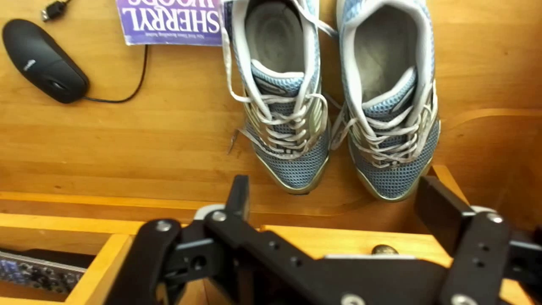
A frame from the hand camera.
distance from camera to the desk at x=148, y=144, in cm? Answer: 45.6
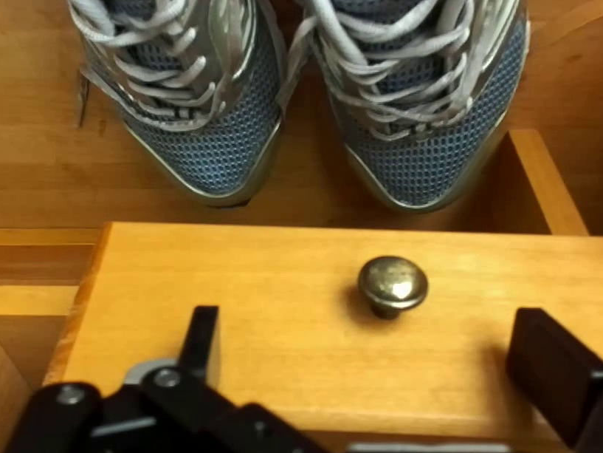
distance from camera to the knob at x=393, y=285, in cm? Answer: 16.0
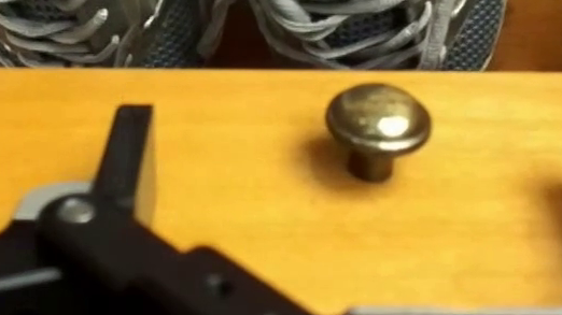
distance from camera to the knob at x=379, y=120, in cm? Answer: 16.3
